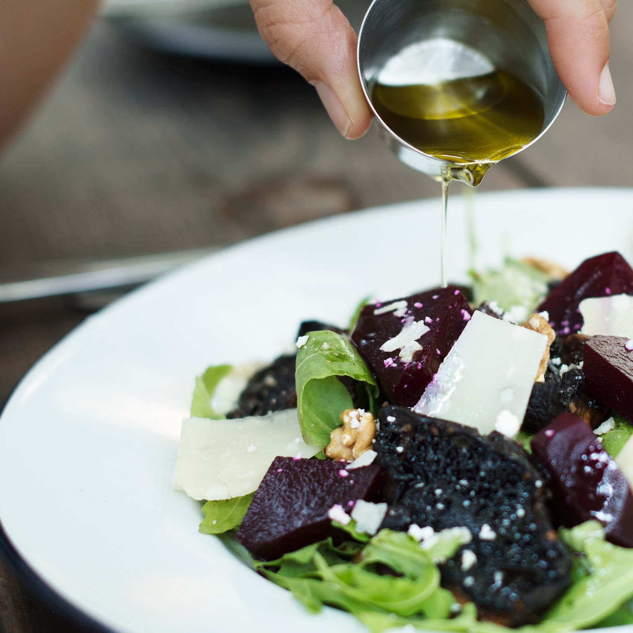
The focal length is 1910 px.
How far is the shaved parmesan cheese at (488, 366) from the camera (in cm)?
42.9
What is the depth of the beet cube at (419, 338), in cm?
44.4
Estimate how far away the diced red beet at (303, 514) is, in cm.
42.4
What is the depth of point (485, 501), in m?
0.41
